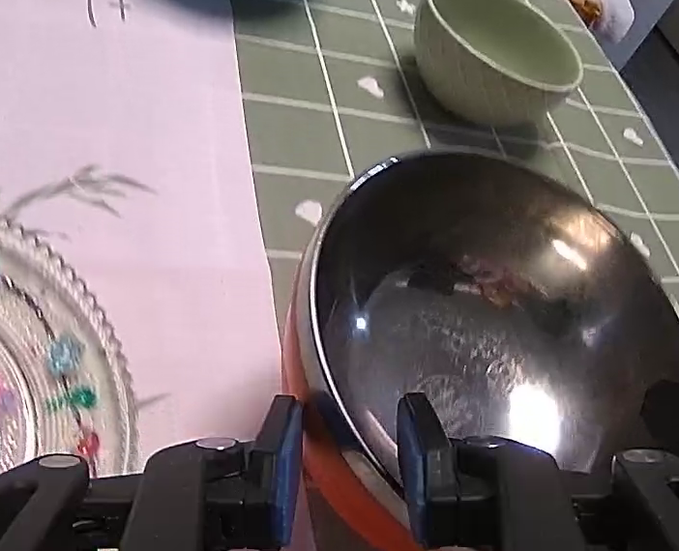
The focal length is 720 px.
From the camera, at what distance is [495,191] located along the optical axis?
208 millimetres

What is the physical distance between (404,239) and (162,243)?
0.11 metres

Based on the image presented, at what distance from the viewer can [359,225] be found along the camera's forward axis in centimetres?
18.4

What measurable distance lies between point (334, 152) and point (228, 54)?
77 millimetres

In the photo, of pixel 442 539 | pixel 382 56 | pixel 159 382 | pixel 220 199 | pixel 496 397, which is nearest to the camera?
pixel 442 539

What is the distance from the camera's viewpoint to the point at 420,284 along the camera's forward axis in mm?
195

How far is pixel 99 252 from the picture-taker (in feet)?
0.84

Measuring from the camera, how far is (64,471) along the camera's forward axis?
3.69 inches

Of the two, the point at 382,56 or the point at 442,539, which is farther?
the point at 382,56

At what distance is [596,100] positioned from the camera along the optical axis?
18.49 inches

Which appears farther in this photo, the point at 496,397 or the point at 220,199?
the point at 220,199

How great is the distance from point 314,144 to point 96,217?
0.376ft

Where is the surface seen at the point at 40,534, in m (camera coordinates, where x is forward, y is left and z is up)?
(0.076, 0.035, -0.031)

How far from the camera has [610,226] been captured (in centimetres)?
21.4

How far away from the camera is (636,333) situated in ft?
0.67

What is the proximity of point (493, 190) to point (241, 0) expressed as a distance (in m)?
0.24

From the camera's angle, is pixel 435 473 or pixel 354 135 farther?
pixel 354 135

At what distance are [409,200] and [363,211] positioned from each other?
17 mm

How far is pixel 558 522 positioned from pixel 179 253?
21.3cm

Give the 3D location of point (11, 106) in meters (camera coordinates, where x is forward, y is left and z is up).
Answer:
(0.278, 0.140, 0.070)

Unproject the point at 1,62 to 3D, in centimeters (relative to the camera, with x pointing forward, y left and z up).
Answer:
(29.1, 15.3, 9.4)

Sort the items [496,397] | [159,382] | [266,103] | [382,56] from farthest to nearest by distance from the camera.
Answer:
[382,56], [266,103], [159,382], [496,397]

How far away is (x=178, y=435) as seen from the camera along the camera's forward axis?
0.23 metres
